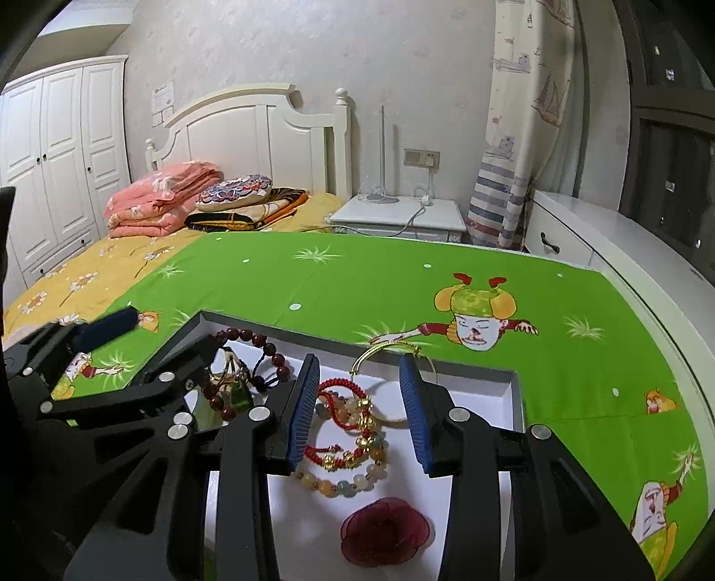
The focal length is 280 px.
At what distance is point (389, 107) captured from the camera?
3.579 feet

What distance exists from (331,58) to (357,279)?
133.4 cm

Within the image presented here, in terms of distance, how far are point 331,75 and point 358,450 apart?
1491mm

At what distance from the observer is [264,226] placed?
1038 mm

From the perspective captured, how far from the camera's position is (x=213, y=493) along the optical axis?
0.127 meters

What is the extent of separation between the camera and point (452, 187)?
1241 mm

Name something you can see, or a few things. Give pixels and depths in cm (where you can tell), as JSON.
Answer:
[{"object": "green cartoon-print cloth", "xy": [402, 286], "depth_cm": 33.2}, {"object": "white-lined tray", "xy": [487, 376], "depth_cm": 18.2}, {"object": "dark red fabric flower", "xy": [384, 530], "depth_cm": 10.1}, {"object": "pastel bead bracelet", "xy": [344, 483]}, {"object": "white nightstand", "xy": [402, 219], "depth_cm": 101.2}, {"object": "gold bangle", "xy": [393, 353]}]

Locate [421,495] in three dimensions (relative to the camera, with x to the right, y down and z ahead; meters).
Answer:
(0.038, 0.123, 0.133)

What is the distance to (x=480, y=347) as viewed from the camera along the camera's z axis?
24.1cm

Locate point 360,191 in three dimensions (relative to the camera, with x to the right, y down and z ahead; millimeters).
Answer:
(6, -538, 1360)

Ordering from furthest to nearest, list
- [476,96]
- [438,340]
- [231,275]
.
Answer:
1. [476,96]
2. [231,275]
3. [438,340]

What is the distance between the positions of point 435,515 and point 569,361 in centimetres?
19.9

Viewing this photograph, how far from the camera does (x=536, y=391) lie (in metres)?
0.190

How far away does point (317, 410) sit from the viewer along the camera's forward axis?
7.36 inches

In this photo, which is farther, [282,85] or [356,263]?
[282,85]

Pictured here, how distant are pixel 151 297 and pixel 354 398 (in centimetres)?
33.6

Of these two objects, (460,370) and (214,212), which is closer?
(460,370)

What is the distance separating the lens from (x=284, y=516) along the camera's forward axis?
0.122 meters
